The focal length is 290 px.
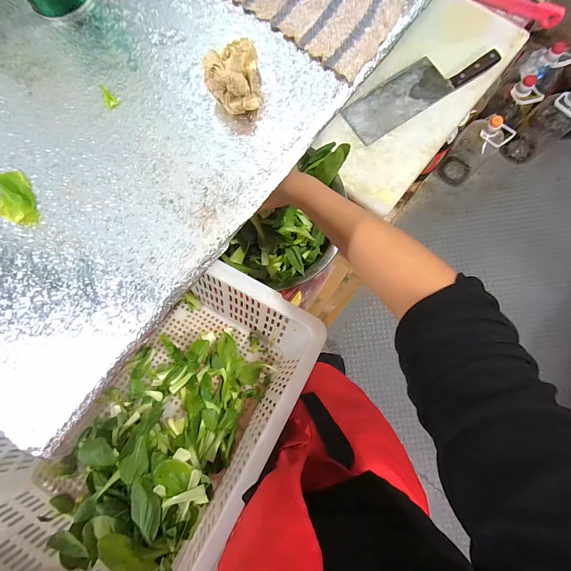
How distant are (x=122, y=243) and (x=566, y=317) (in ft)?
5.925

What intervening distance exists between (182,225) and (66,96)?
0.464 feet

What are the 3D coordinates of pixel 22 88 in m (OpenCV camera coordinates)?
(-0.200, -0.150, 0.222)

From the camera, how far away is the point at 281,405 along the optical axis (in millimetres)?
447

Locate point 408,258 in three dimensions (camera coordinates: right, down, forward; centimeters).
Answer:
(12.0, -2.6, 28.4)

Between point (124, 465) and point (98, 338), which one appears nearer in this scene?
point (98, 338)

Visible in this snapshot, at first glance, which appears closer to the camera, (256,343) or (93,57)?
(93,57)

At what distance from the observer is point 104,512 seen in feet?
1.514

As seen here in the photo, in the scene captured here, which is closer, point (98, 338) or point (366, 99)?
point (98, 338)

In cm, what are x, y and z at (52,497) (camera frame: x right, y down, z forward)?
(-42.5, 38.8, 53.2)

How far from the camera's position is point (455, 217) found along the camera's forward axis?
56.47 inches

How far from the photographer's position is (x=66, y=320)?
19.5 cm

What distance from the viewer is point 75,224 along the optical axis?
0.668ft

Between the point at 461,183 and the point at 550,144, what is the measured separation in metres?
0.404

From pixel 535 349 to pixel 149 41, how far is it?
1811 millimetres

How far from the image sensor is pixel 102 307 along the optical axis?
0.193m

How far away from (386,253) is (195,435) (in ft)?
1.628

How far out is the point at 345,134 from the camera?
67.3cm

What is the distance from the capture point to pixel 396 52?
0.676 m

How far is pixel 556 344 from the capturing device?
1346mm

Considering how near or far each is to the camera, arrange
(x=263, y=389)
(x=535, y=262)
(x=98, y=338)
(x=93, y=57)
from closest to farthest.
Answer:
(x=98, y=338), (x=93, y=57), (x=263, y=389), (x=535, y=262)

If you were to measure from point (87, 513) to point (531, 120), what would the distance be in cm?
192.8

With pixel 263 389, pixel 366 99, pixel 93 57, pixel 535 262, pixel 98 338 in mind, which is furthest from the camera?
pixel 535 262
